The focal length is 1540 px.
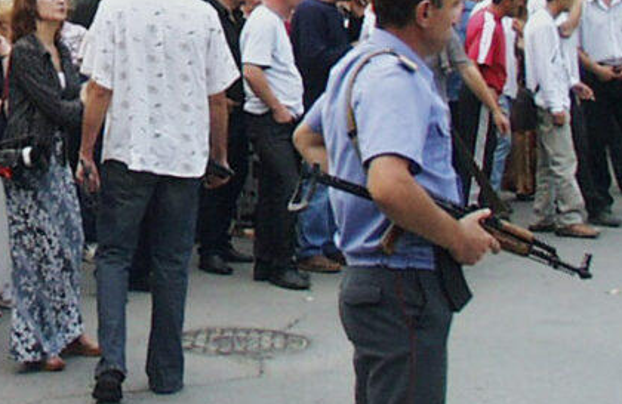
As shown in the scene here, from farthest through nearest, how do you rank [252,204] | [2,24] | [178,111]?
[252,204] > [2,24] > [178,111]

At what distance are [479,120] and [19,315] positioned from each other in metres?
5.45

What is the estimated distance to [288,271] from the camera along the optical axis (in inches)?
395

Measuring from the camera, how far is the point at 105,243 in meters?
7.30

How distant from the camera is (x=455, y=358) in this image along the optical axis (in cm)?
809

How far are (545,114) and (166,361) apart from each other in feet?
18.5

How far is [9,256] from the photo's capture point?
8.80 metres

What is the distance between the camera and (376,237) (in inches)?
177

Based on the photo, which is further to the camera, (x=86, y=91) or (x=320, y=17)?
(x=320, y=17)

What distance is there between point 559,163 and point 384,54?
25.8 ft

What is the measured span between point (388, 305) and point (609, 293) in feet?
18.8

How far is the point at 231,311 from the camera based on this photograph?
9.18 metres

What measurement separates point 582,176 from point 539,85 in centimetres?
106

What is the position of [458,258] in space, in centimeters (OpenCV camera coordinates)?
(41, 16, 442)

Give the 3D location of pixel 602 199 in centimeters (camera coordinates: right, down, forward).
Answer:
(235, -3, 1281)

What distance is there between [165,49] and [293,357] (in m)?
1.83

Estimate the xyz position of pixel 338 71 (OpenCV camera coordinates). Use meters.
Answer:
(0.08, -0.40, 4.71)

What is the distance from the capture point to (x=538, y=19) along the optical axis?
11964mm

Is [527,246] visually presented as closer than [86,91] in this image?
Yes

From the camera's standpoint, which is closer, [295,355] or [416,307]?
[416,307]

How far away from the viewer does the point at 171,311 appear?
23.9 feet

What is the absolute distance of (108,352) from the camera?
7102 mm

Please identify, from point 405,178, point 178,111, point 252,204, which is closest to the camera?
point 405,178
